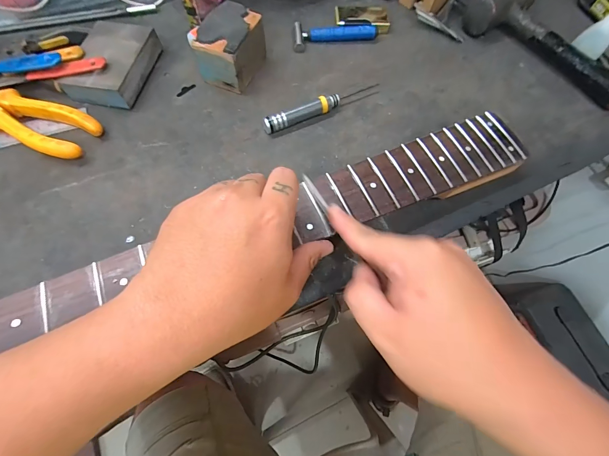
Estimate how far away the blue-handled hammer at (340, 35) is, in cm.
37.5
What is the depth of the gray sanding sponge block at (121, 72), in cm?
33.3
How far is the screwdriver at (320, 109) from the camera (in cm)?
33.1
